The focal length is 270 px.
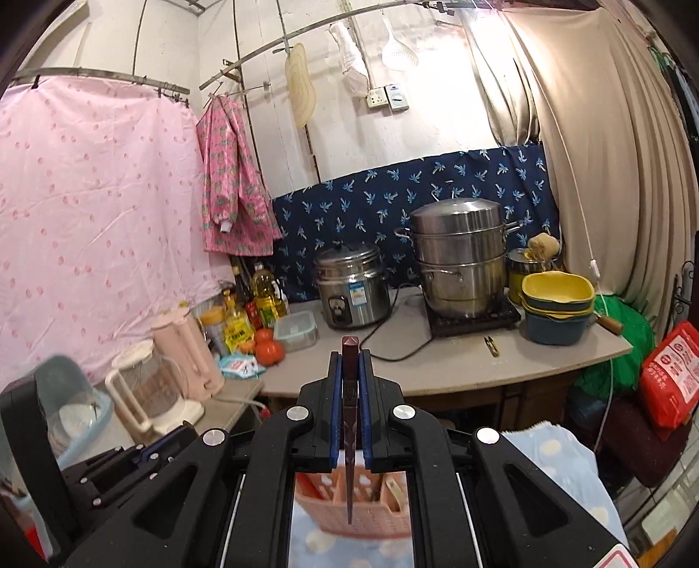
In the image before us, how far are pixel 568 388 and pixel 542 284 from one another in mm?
378

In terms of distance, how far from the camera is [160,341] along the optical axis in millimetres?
572

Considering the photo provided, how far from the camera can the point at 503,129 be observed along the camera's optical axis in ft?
2.766

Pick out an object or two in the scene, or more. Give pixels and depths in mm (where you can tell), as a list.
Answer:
- pink holder (359, 503): 252 mm
- blue spotted cloth (563, 471)
- dark chopstick (349, 437)

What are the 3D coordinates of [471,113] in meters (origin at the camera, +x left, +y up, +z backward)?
(-0.521, 0.786, -0.902)

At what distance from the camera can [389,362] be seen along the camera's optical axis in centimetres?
71.9

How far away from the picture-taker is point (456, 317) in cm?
76.1

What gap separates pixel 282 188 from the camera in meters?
1.199

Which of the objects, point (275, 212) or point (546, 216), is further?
point (275, 212)

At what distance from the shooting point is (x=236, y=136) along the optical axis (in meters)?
0.933

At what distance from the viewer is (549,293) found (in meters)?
0.651

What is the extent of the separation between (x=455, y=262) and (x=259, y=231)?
31.93 inches

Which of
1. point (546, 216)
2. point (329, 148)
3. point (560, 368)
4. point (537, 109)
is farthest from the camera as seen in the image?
point (329, 148)

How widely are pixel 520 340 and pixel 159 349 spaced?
984 millimetres

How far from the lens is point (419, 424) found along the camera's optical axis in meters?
0.071

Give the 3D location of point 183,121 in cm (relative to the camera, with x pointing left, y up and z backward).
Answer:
(76.4, 78.3, -86.3)

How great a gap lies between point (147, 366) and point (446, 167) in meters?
1.161

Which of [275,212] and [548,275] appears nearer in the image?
[548,275]
